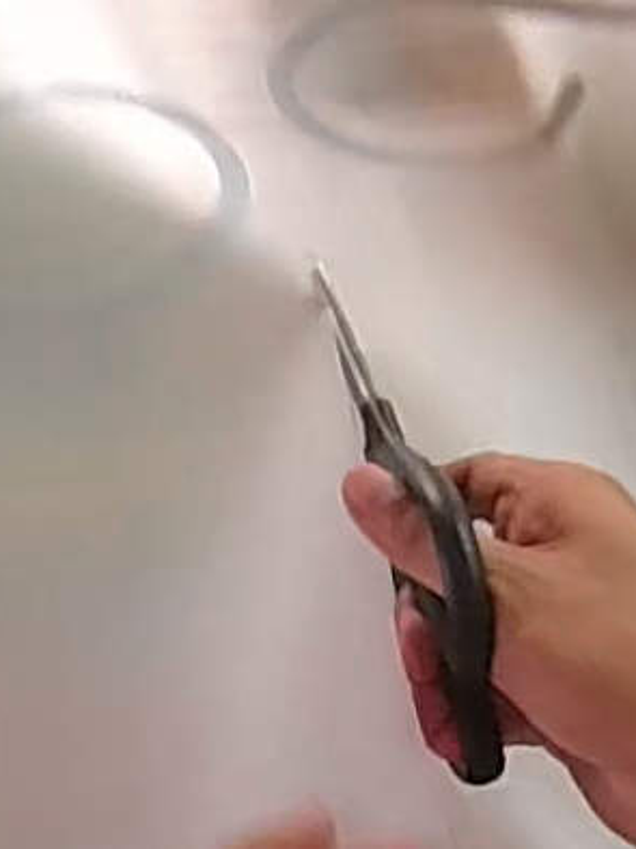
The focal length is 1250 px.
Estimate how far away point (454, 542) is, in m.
0.36
